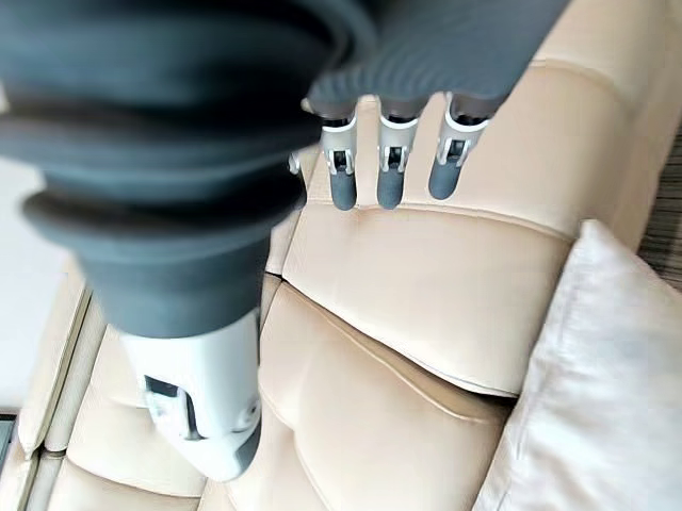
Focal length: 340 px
Prompt: Give me the range from the camera to the spot at pixel column 379, row 37. (in cm)
Response: ~6cm

Prompt: Tell which is farther away: the spot at pixel column 587, row 320 or the spot at pixel column 428, row 470.
Response: the spot at pixel column 428, row 470

Prompt: Compare the spot at pixel column 159, row 247 with the spot at pixel column 390, row 444: which one is closer to the camera?
Response: the spot at pixel column 159, row 247

Prompt: Where along the depth axis is the spot at pixel column 76, row 390, counting from the camera in cm?
Response: ~91cm

Prompt: depth from camera for the spot at pixel column 417, row 434
(in cm)
Response: ~44cm

